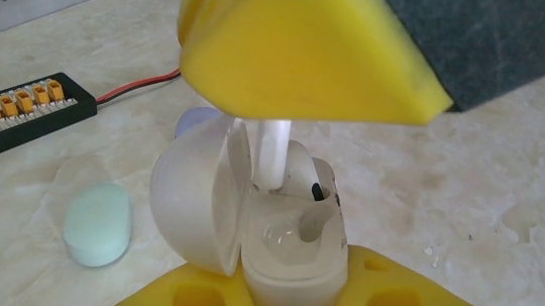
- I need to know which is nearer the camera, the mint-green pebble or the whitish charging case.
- The whitish charging case.
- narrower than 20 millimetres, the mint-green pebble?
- No.
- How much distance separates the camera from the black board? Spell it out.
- Three hundred sixty-one millimetres.
